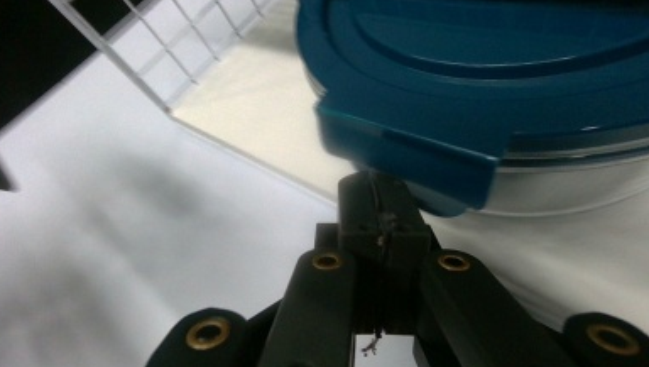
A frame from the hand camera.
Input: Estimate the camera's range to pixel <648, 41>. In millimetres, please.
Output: 75
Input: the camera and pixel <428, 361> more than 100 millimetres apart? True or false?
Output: false
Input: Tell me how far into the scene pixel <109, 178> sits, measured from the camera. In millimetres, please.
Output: 261
